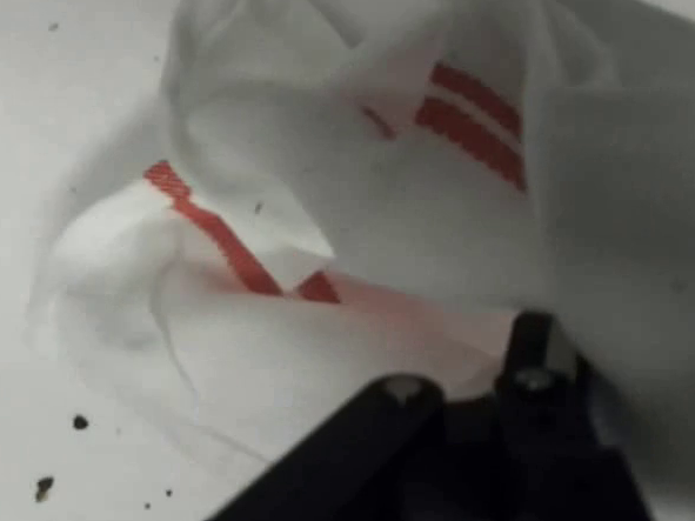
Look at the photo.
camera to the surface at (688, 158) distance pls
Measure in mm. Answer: 130 millimeters
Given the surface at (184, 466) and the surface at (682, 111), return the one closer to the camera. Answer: the surface at (682, 111)
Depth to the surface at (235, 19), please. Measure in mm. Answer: 256 millimeters
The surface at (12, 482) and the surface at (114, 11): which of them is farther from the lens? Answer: the surface at (12, 482)
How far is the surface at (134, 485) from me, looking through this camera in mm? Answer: 328 millimeters
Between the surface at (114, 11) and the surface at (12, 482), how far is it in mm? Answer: 173 millimeters
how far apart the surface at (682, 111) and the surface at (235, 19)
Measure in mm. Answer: 160 millimeters
